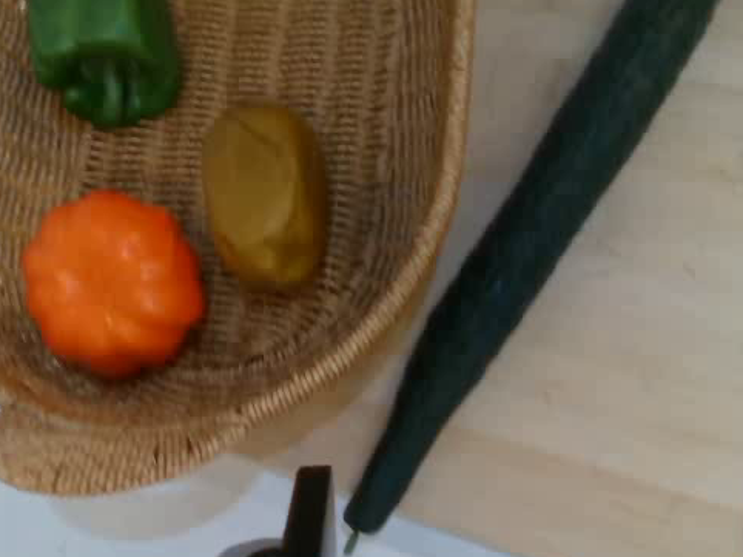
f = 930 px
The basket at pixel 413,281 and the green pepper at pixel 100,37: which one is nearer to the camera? Of the green pepper at pixel 100,37 and the basket at pixel 413,281, the one nearer the lens is the basket.
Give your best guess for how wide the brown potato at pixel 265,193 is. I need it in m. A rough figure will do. To grasp the brown potato at pixel 265,193, the gripper must open about 0.06 m.
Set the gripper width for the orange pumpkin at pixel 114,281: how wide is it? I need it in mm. In reality, the orange pumpkin at pixel 114,281 is 76 mm wide.
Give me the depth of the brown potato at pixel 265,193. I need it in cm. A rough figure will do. The estimated depth of the brown potato at pixel 265,193 from the camera is 41 cm.
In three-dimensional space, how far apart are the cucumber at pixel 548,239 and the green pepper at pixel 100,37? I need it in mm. The distance separating the cucumber at pixel 548,239 and the green pepper at pixel 100,37 is roughly 232 mm.
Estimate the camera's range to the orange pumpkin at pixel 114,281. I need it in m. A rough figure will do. The orange pumpkin at pixel 114,281 sits 0.41 m from the camera.
